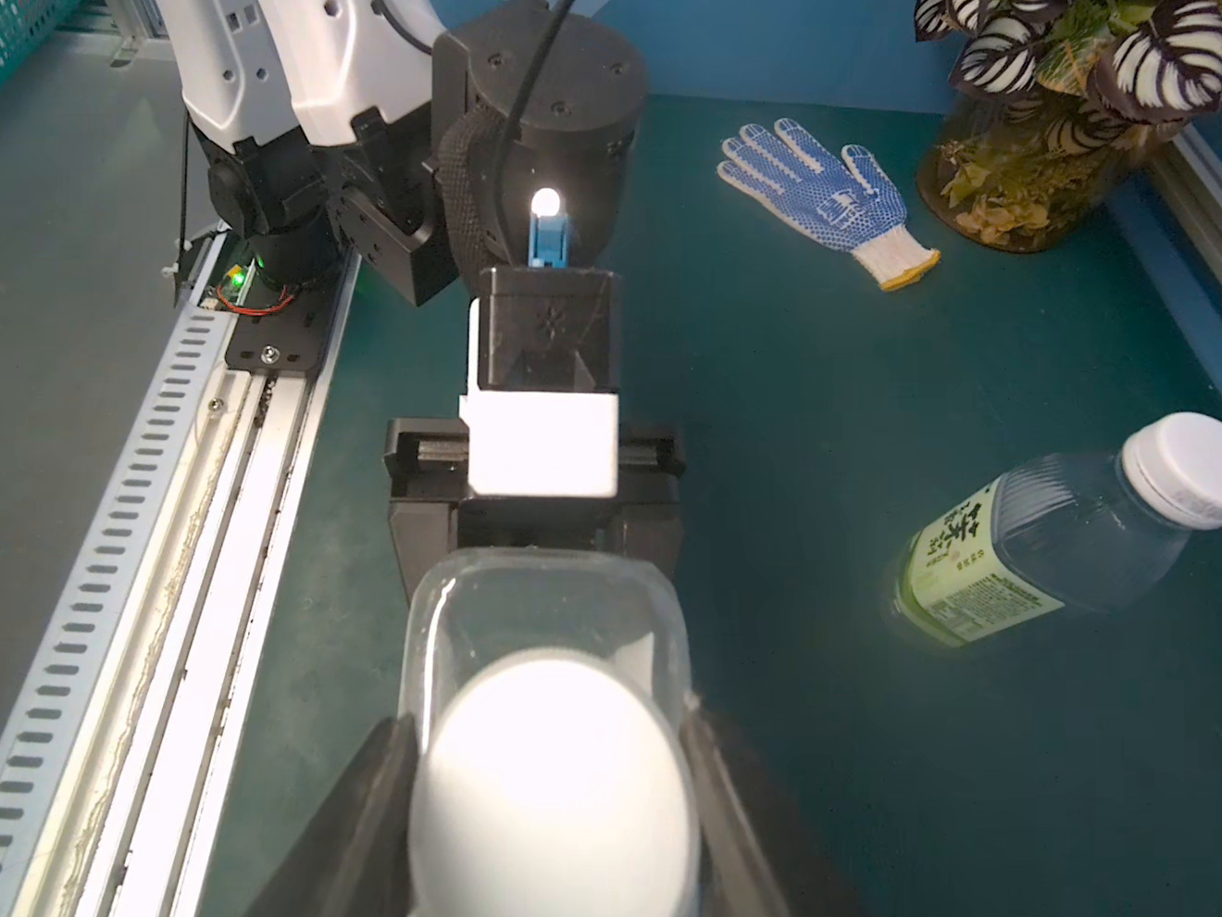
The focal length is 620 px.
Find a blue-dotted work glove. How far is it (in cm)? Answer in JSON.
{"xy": [831, 196], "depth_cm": 61.4}
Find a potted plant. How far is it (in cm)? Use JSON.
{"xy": [1134, 7], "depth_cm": 38.6}
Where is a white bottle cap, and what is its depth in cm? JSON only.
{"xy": [1195, 471], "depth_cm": 24.1}
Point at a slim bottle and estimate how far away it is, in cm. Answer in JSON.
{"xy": [1072, 533], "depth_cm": 28.1}
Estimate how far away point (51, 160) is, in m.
0.593
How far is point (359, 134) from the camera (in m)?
0.262
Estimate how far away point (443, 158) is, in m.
0.228
